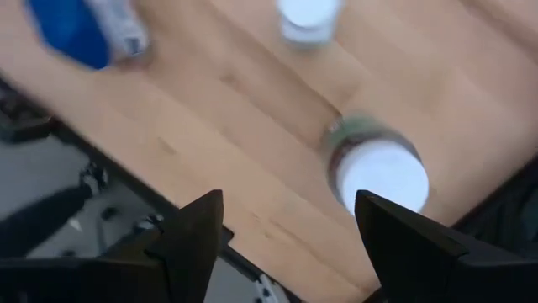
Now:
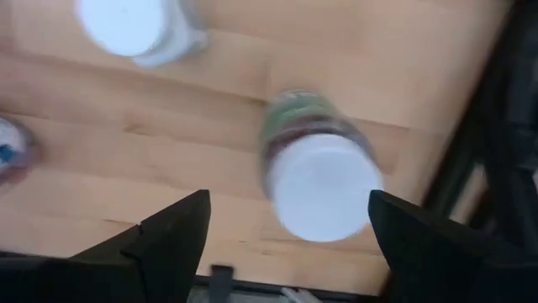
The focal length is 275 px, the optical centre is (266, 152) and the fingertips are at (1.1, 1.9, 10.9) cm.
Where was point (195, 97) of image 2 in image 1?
[289, 82]
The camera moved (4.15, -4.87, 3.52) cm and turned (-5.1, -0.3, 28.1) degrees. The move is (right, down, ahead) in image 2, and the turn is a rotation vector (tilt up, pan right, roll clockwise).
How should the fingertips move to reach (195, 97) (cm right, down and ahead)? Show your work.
In image 1: (289, 82)
Lens distortion: small
With the camera's turn undone = (289, 82) rotated by (5.1, 0.3, -28.1) degrees = (248, 53)
Parallax in x = 248 − 195 = 53 px
Pixels from centre = 248 − 266 = -18 px
Depth = (focal length × move right − pixels from centre × move ahead) ÷ parallax = (275 × 4.15 − (-18) × 3.52) ÷ 53 = (1141.25 − (-63.36)) ÷ 53 = 1204.61 ÷ 53 = 22.7 cm
Right of the camera = (x − centre x) × depth ÷ focal length = (195 − 266) × 22.7 ÷ 275 = -5.9 cm
Down from the camera = (y − centre y) × depth ÷ focal length = (97 − 152) × 22.7 ÷ 275 = -4.5 cm
Offset = (right, down, depth) − fingertips = (-5.9, -4.5, 22.7) − (1.1, 1.9, 10.9) = (-7.0, -6.4, 11.8) cm
Would closing now pinch that exact spot? no
